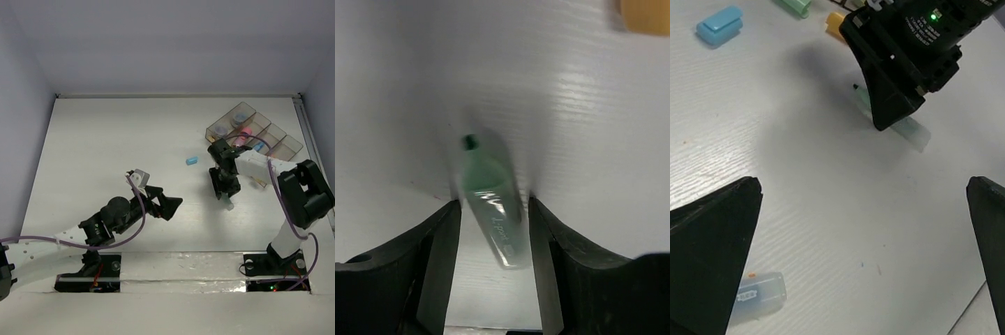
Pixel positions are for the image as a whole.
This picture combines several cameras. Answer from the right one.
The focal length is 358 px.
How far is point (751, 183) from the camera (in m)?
0.139
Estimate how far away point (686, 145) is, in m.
0.276
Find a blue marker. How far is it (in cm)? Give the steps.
Position in the image: (719, 24)
Edges: (700, 39), (742, 15)
Span in pixels = √((742 − 700)² + (39 − 15)²) = 48 px
True span ≈ 4.5 cm
Distance from the camera = focal length × true span / span in pixels = 358 × 4.5 / 48 = 33.6 cm
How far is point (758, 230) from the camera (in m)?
0.273
